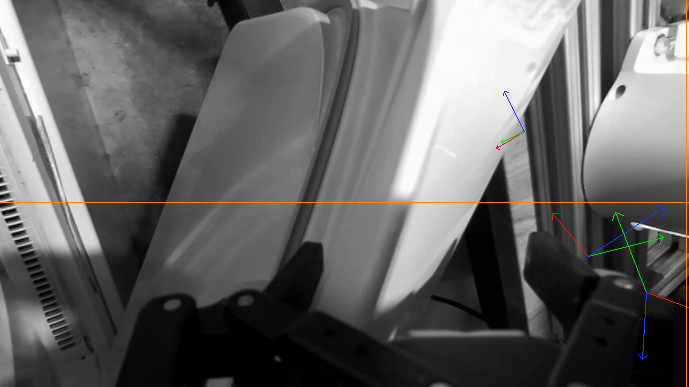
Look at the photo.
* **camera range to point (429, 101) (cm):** 12.8
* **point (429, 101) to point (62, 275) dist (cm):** 53.1
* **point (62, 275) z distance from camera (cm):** 48.2
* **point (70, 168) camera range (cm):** 47.9
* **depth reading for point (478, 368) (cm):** 8.6
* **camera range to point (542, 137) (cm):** 35.1
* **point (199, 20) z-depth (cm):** 83.8
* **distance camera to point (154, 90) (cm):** 83.4
